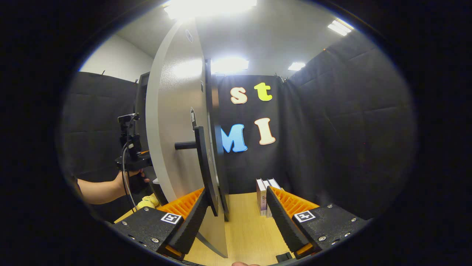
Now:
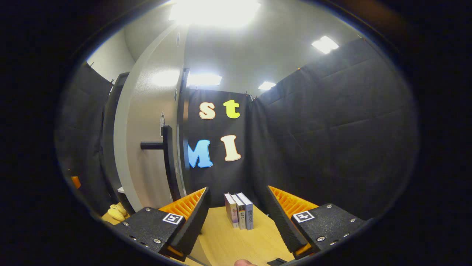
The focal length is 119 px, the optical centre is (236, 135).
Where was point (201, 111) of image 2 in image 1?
[232, 96]
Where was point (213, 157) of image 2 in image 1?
[248, 141]
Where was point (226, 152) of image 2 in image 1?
[260, 136]
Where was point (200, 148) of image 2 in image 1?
[234, 133]
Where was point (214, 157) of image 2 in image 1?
[248, 141]
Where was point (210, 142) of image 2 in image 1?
[244, 126]
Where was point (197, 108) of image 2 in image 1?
[228, 94]
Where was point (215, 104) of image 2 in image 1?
[245, 88]
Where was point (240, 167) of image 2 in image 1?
[274, 150]
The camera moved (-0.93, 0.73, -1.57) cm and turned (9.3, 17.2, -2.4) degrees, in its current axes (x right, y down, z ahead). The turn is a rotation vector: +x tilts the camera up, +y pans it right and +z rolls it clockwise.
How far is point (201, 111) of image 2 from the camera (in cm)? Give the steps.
In image 1: (232, 96)
Lens distortion: too large to triangulate
Depth ≈ 115.8 cm
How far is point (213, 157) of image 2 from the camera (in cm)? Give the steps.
In image 1: (248, 141)
Lens distortion: small
Without the rotation = (248, 141) rotated by (-9.3, -17.2, 2.4) degrees = (211, 161)
Parallax in y = 161 − 157 = 4 px, too small to triangulate
Depth ≈ 101.2 cm
